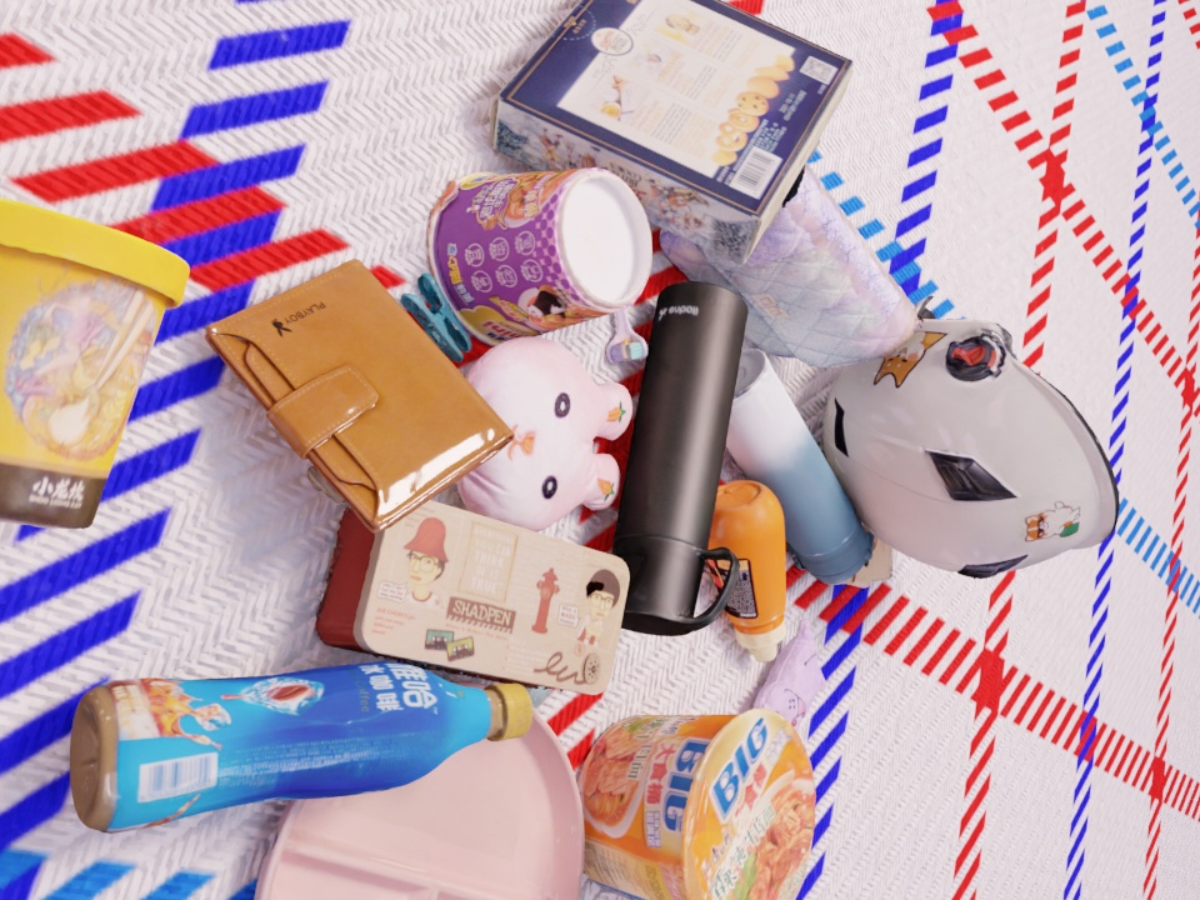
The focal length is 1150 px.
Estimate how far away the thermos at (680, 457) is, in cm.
79.3
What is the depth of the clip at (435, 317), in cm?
68.0
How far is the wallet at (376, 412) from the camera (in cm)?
59.5
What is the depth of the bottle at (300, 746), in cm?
56.1
